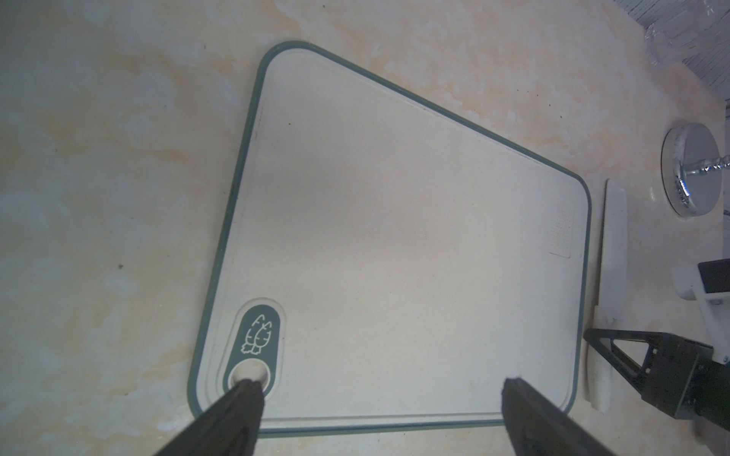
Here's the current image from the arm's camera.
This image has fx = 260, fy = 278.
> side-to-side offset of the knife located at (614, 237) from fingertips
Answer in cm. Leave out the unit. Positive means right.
35.2
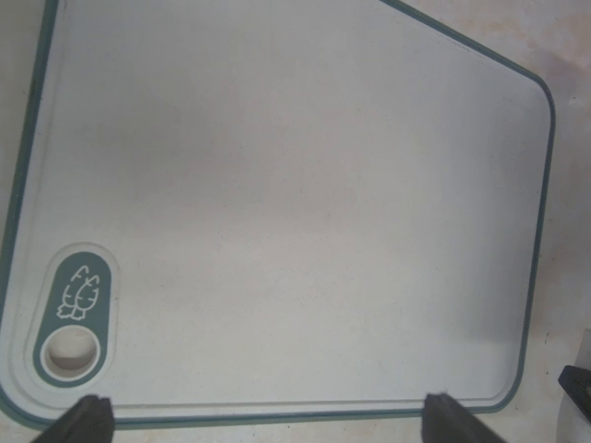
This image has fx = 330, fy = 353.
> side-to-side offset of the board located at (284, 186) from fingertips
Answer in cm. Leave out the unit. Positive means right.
2.2
